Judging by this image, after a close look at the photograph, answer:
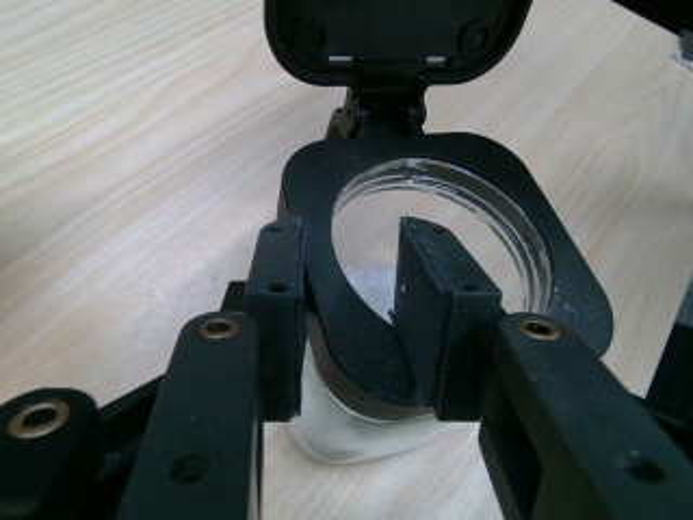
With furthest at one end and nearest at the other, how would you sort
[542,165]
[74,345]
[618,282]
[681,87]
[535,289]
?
[681,87] > [542,165] > [618,282] > [74,345] > [535,289]

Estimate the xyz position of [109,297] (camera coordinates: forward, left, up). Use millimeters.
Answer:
(173, 91, -14)

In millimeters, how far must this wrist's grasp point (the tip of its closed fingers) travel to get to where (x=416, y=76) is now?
67

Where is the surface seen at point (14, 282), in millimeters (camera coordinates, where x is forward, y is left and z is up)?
(168, 125, -9)

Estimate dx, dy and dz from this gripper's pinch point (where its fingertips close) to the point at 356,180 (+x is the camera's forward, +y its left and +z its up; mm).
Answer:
(3, 1, 26)

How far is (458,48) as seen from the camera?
0.449 feet

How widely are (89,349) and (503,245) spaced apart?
0.471ft

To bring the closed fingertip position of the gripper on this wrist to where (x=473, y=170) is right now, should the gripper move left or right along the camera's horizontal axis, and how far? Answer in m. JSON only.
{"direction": "right", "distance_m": 0.032}

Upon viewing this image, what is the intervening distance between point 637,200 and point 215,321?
27.8 cm

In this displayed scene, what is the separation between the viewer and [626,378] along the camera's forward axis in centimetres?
20.9

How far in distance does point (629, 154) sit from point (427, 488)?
0.805 ft

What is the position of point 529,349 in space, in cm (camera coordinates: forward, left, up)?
(6.8, -2.6, -1.3)

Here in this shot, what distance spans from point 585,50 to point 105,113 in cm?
33.7

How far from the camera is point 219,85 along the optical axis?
0.250m

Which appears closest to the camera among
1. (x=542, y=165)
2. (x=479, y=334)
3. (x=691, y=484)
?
(x=691, y=484)

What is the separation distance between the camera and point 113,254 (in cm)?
18.3

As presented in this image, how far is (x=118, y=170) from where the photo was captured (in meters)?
0.205

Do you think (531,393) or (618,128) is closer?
(531,393)

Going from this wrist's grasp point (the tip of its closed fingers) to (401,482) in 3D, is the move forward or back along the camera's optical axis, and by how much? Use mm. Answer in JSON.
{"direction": "forward", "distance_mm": 50}

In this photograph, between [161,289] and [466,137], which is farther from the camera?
[161,289]

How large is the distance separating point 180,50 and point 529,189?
8.42 inches

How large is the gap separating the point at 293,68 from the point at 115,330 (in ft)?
0.374

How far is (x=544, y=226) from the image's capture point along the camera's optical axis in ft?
0.422

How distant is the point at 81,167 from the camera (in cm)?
20.2

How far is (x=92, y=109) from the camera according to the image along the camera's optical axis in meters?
0.221

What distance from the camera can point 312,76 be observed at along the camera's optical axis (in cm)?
12.4

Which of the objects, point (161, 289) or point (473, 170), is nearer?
point (473, 170)
